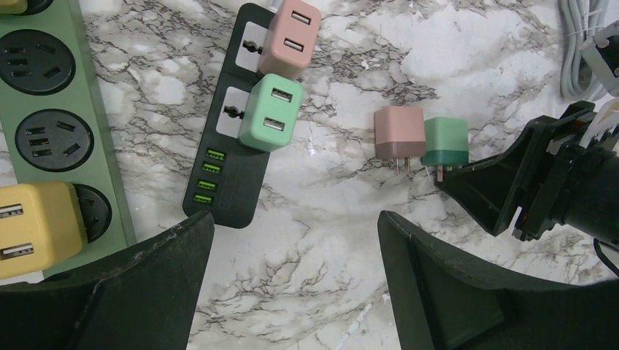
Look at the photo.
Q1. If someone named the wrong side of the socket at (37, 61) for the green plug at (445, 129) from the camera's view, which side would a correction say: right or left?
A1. right

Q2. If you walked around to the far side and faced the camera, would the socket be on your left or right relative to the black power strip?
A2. right

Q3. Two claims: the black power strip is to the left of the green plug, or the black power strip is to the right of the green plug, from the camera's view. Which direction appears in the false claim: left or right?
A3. right

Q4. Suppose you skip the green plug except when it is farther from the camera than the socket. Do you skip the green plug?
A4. no

